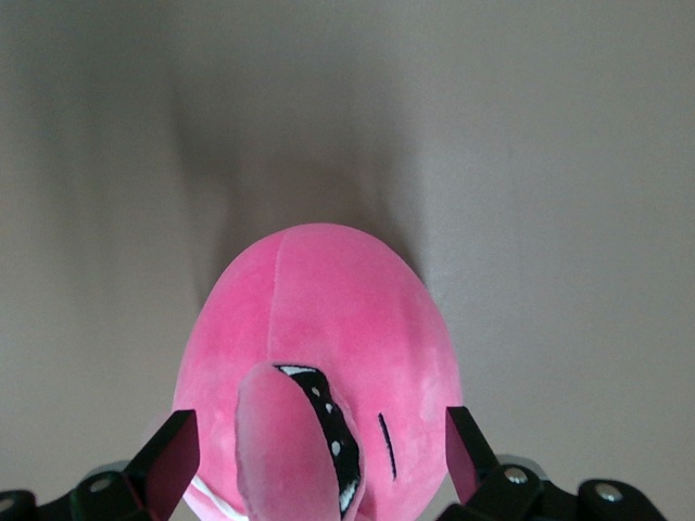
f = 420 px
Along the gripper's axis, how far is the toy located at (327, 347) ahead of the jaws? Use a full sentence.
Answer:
The toy located at (327, 347) lies ahead of the gripper tips, along the gripper axis, by 1.1 centimeters.
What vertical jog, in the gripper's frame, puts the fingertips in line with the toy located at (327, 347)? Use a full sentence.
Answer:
The gripper's vertical error to the toy located at (327, 347), expressed in its own frame, is 2.4 centimeters up.
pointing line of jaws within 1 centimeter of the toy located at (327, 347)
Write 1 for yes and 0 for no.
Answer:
0
